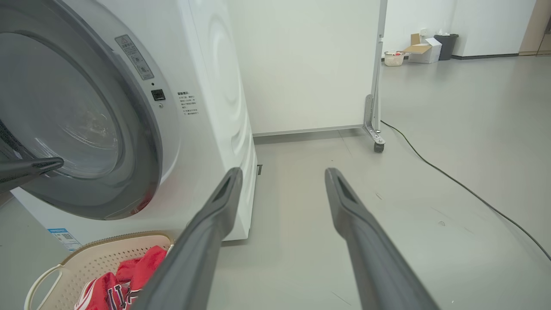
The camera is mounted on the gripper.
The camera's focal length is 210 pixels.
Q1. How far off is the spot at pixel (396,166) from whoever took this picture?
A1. 90.9 centimetres

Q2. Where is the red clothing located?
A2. In the laundry basket

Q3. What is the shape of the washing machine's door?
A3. The washing machine's door is round.

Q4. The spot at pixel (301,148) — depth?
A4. 116.9 centimetres

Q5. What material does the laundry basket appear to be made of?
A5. The laundry basket appears to be made of plastic.

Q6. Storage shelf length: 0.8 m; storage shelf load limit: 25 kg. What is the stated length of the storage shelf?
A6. 0.8 m

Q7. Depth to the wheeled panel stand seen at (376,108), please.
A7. 106.2 centimetres

